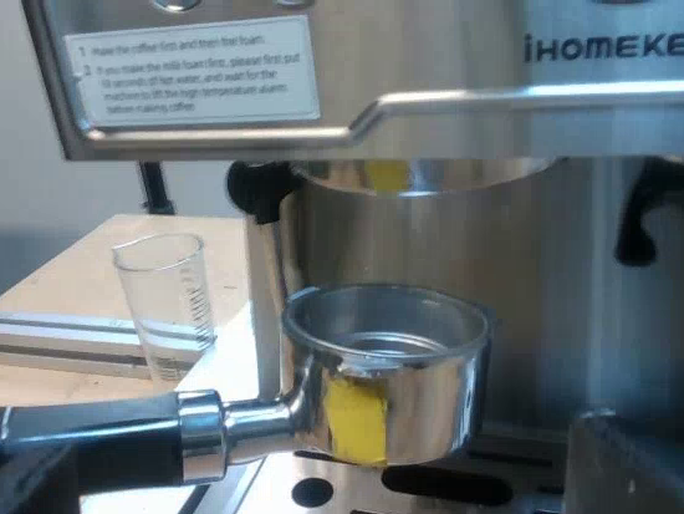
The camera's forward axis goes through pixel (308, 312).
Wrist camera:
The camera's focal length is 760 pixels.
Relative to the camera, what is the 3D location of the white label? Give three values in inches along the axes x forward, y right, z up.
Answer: (7.8, -0.7, 2.5)
